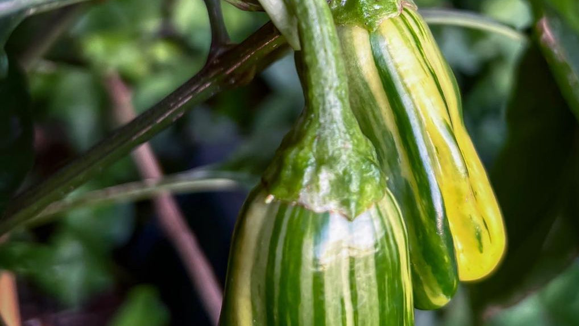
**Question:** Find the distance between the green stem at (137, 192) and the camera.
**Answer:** 224 mm.

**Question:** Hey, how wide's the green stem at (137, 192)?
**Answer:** 4 mm.

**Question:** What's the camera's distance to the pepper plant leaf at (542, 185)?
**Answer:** 213 mm.

